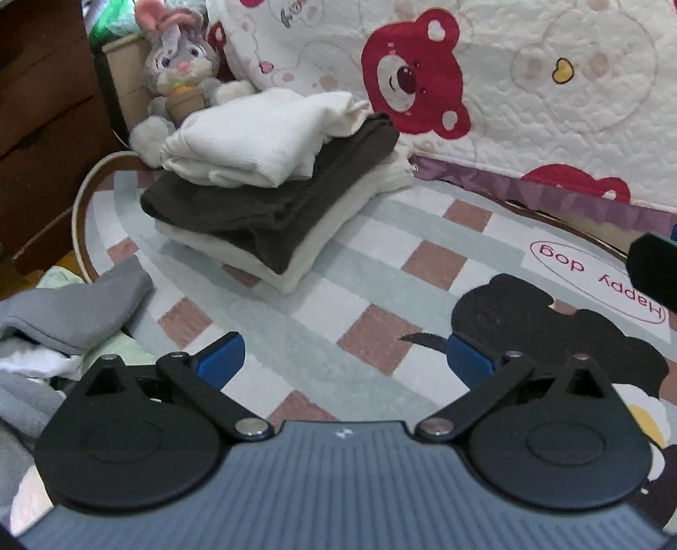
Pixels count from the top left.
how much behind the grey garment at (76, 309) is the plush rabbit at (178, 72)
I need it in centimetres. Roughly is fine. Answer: Depth difference is 26 centimetres.
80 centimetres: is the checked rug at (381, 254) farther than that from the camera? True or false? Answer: False.
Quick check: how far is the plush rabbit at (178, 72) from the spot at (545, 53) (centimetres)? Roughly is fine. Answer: That's roughly 75 centimetres.
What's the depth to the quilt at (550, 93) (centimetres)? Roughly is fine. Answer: Looks like 33 centimetres.
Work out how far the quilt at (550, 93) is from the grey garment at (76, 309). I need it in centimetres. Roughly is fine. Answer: I get 74 centimetres.
